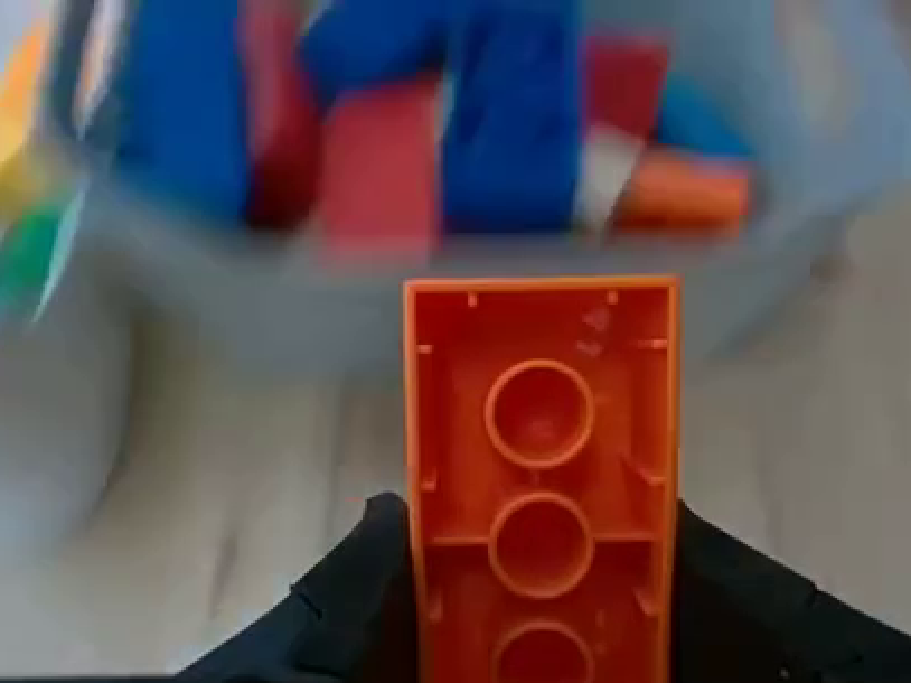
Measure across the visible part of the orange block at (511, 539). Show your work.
Actual size ~ 3.1 cm
Endpoints: (412, 539), (672, 539)
Size in the image = 672 - 412 = 260 px
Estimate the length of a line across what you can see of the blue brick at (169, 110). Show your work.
Actual size ~ 2.8 cm
Endpoints: (119, 110), (245, 110)
Size in the image = 245 - 119 = 126 px
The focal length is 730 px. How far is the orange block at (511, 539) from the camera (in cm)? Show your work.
Distance from the camera = focal length * actual size / size in the image = 730 * 3.1 / 260 = 8.7 cm
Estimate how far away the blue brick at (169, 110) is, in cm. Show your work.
Distance from the camera = focal length * actual size / size in the image = 730 * 2.8 / 126 = 16.2 cm
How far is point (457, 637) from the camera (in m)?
0.089
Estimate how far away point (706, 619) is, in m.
0.077
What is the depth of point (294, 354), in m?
0.199
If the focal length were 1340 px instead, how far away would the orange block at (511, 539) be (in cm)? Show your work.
Distance from the camera = focal length * actual size / size in the image = 1340 * 3.1 / 260 = 16.0 cm
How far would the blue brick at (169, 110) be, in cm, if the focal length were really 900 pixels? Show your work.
Distance from the camera = focal length * actual size / size in the image = 900 * 2.8 / 126 = 20.0 cm
